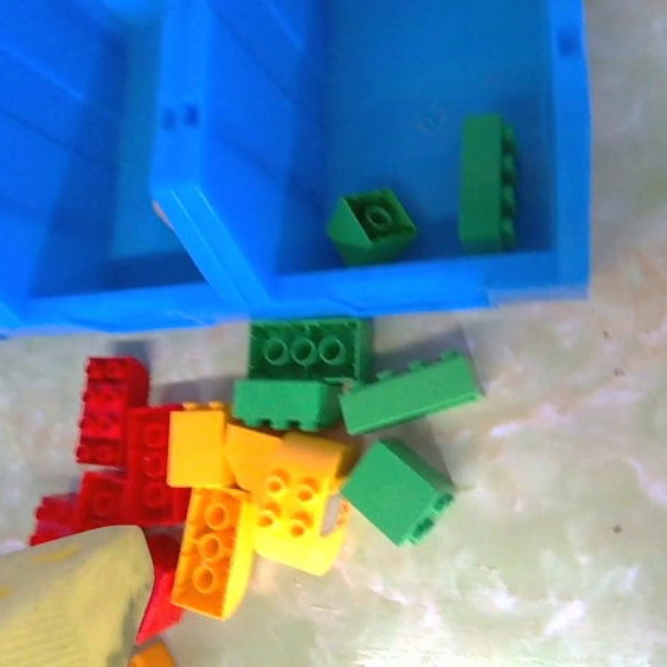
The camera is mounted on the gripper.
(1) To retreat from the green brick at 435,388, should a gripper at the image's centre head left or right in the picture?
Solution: left
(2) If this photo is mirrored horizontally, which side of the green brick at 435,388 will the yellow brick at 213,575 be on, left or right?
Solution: right
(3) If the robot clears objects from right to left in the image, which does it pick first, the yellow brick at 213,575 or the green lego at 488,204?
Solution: the green lego
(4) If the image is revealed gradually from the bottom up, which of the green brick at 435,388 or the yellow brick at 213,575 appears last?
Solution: the green brick
